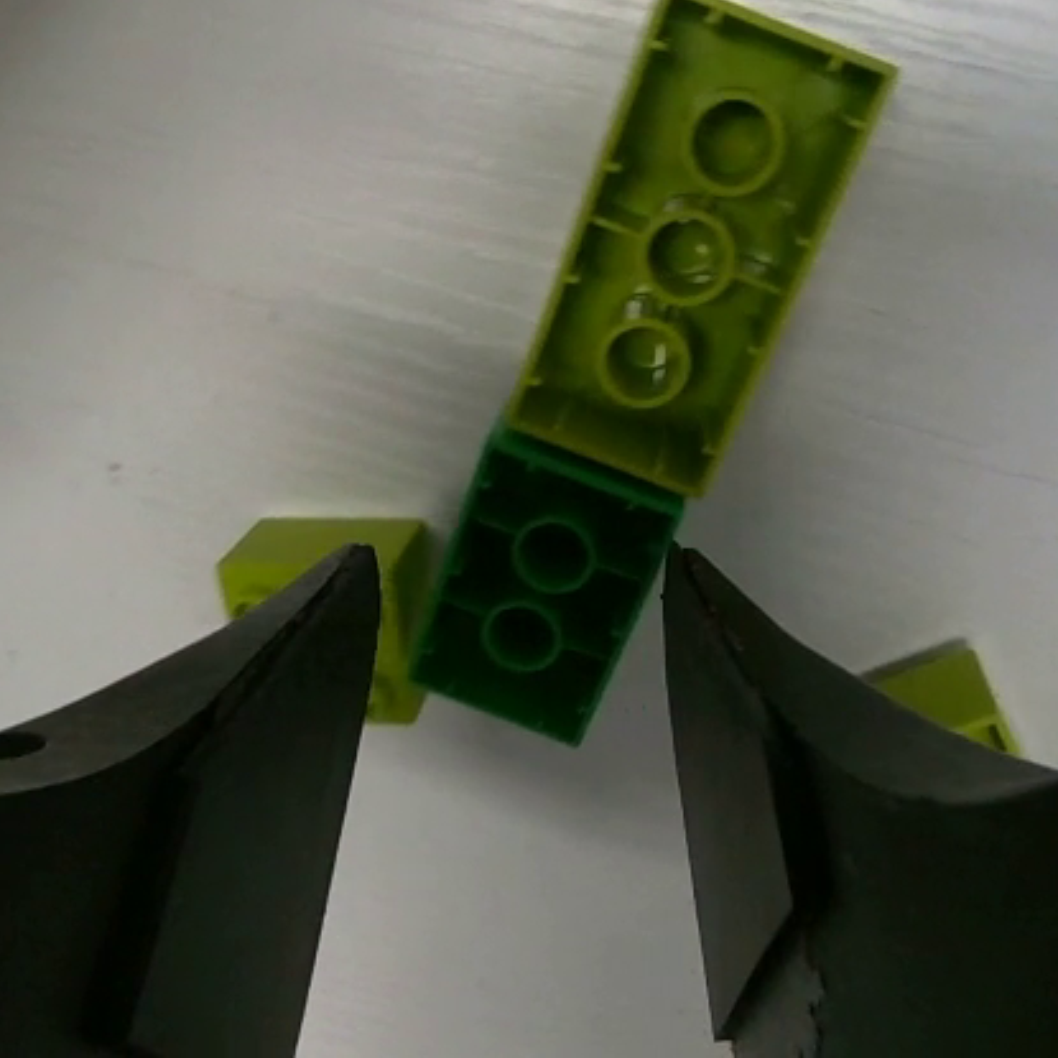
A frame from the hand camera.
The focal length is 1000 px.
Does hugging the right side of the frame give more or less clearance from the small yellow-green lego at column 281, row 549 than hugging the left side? More
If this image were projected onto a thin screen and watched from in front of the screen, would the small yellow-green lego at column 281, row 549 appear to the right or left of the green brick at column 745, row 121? Left
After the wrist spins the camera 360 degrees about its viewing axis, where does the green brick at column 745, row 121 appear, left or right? Right
